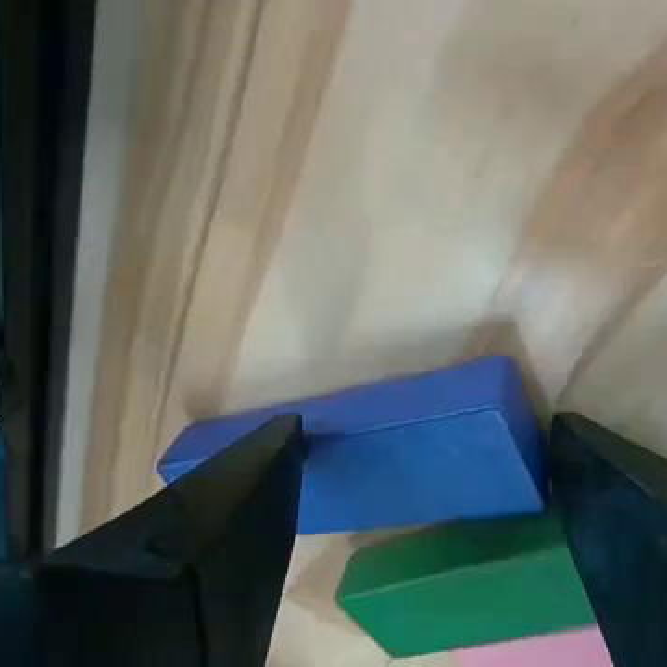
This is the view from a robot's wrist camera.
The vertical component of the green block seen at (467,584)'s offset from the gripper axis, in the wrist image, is 2.6cm down.
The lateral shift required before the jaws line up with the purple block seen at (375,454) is 1.1cm to the left.
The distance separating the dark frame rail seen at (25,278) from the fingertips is 8.7cm.
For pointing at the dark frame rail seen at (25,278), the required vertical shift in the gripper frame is up.
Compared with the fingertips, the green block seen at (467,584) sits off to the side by 0.7cm to the right.
